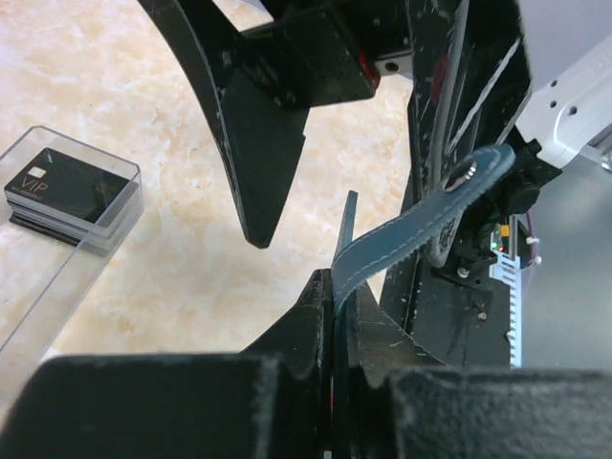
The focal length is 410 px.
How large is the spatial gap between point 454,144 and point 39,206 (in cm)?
34.7

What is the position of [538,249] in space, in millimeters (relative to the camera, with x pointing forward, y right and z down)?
(523, 309, 26)

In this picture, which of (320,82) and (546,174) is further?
(546,174)

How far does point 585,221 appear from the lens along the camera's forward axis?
1.897 feet

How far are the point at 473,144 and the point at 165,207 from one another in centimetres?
34.2

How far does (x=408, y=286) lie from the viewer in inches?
17.75

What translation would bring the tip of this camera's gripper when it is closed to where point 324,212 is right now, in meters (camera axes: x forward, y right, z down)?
(0.323, 0.010, -0.038)

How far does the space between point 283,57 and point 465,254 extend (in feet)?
1.17

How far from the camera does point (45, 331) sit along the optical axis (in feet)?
1.11

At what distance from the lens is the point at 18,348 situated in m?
0.33

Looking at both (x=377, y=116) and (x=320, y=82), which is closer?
(x=320, y=82)

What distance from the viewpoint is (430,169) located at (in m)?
0.12

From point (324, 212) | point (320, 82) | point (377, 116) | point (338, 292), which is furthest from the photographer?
point (377, 116)

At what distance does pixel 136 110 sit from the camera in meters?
0.48

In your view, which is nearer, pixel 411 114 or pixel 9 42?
pixel 411 114

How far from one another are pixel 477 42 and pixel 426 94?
3.8cm

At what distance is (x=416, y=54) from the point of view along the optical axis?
0.12 m

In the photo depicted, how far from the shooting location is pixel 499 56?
13.4 centimetres

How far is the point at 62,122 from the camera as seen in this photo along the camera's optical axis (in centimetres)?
44.8

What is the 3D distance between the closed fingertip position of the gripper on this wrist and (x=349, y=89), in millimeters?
95

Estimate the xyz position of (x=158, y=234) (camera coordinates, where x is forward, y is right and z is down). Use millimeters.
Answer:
(407, -140, 5)

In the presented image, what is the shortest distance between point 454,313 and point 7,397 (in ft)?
1.30

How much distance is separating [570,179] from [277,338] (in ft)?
2.28

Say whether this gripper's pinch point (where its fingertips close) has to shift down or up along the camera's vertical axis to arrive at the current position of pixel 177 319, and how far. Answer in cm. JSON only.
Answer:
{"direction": "down", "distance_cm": 5.9}

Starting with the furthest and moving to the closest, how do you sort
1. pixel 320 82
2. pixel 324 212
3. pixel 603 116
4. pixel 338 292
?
pixel 324 212
pixel 603 116
pixel 320 82
pixel 338 292

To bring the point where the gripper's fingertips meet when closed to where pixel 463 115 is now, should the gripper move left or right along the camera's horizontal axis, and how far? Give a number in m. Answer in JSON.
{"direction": "right", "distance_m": 0.040}

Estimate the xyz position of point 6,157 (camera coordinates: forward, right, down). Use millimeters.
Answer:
(354, -244, -59)
